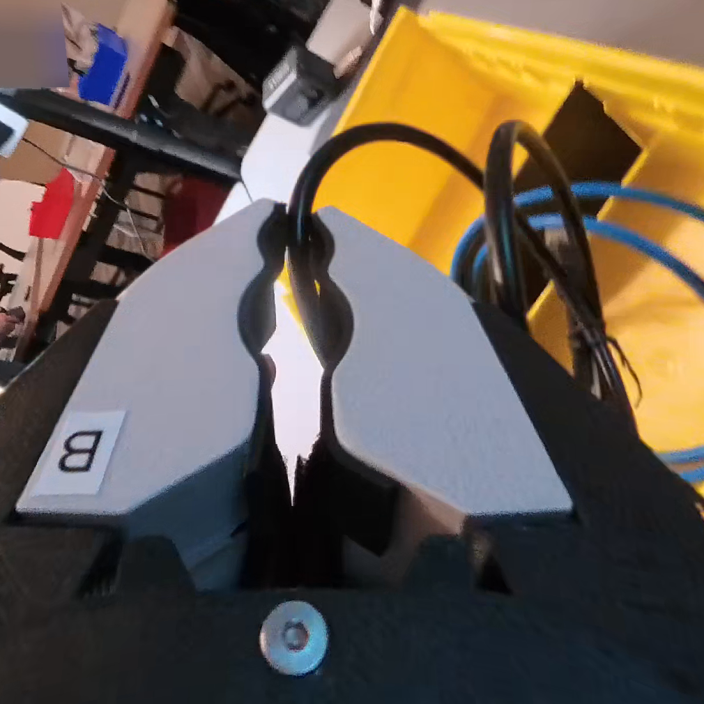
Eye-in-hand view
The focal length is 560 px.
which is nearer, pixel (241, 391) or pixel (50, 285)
Pixel (241, 391), it seems.
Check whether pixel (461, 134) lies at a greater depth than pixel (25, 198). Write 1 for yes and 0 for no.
0
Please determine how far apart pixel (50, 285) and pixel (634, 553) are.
My estimate is 2.150 metres.
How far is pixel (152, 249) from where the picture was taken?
Maybe 2.965 metres.
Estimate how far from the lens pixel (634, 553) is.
0.067 metres, roughly.
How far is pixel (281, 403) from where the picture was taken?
Roughly 0.569 metres.
